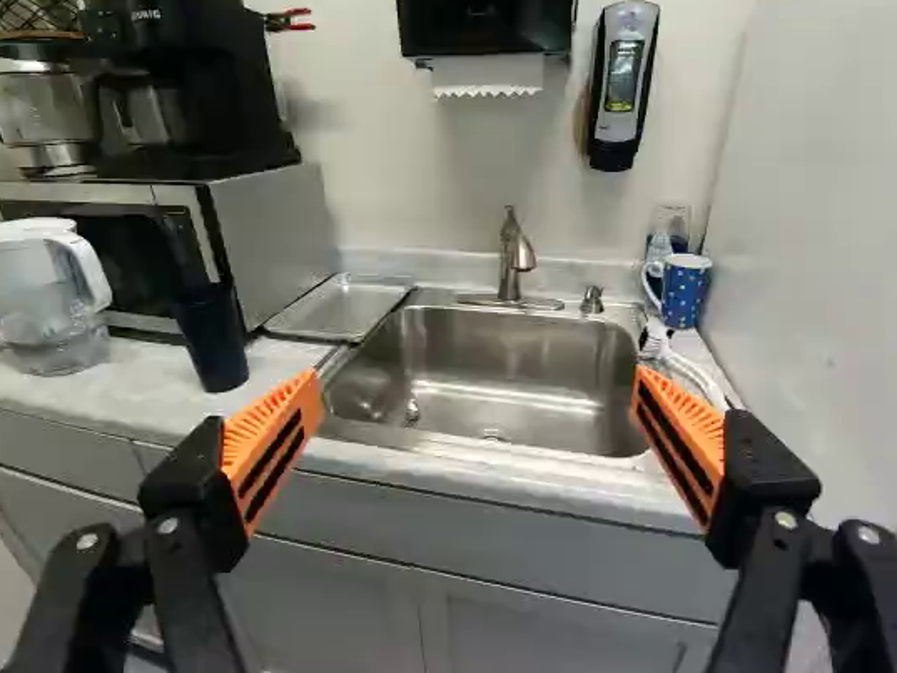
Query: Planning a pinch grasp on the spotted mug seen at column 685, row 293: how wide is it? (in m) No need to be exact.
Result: 0.13
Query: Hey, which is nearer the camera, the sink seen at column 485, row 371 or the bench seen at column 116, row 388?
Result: bench
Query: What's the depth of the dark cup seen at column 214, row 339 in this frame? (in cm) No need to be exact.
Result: 63
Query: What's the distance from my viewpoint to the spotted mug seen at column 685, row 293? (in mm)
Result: 802
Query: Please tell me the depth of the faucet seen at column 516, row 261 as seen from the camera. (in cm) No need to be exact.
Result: 90
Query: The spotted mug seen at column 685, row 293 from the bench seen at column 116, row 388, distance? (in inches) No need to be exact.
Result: 42
